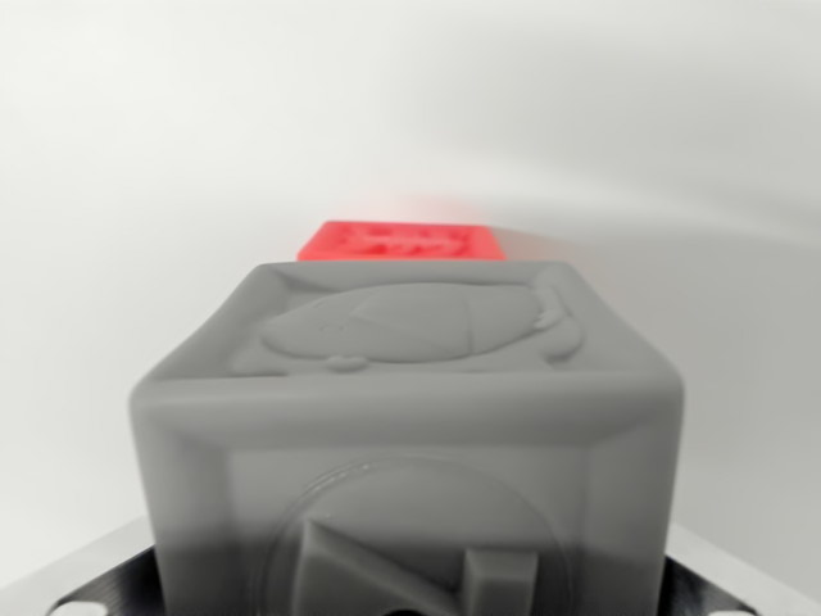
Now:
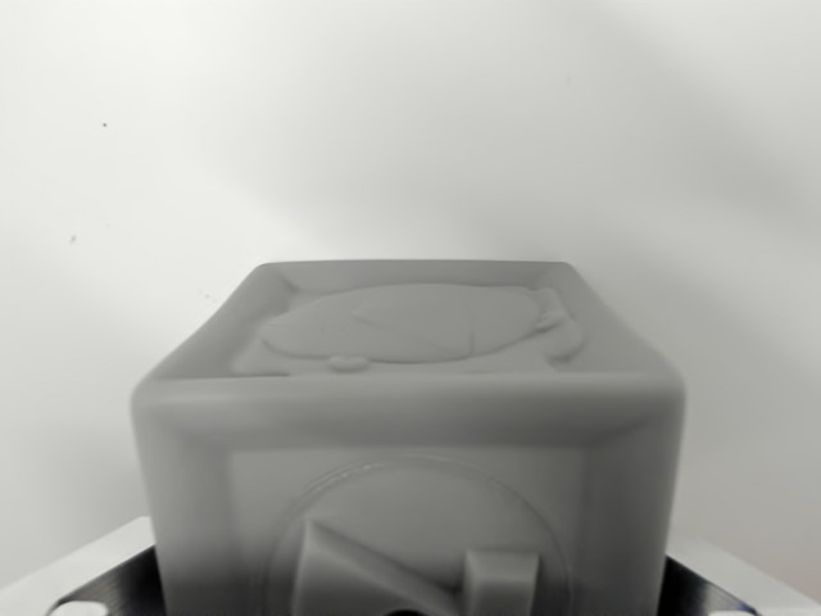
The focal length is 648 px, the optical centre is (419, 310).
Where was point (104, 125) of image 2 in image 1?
out of view
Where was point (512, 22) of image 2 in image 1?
out of view
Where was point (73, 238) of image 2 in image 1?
out of view
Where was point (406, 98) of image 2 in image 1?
out of view
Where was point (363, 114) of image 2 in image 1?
out of view
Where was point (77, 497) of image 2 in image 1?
out of view
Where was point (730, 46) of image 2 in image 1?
out of view
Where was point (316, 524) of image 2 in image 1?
moved
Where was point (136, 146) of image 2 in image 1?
out of view
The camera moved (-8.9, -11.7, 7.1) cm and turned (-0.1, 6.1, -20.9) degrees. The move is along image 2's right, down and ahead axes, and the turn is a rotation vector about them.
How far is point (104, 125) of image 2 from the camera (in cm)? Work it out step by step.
In image 1: out of view, so can't triangulate
Depth ≈ 10.8 cm
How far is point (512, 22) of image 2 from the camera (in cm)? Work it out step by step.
In image 1: out of view, so can't triangulate
Depth ≈ 10.4 cm
